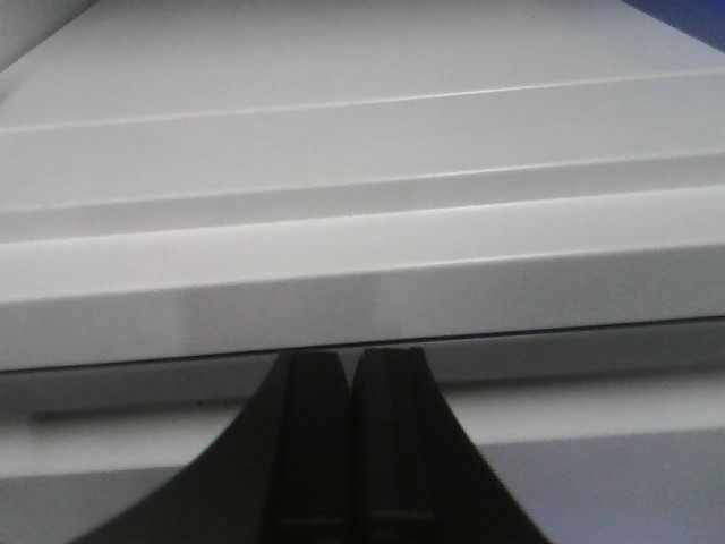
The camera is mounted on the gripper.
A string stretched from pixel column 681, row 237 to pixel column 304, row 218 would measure 9.9 centimetres.
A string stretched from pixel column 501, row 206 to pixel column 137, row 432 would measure 13.1 centimetres.
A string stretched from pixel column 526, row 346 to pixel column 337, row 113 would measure 10.8 centimetres.
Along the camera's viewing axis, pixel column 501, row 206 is 16.0 centimetres out.
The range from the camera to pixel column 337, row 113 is 20.9 centimetres.
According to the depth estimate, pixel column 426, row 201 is 16.2 centimetres from the camera.
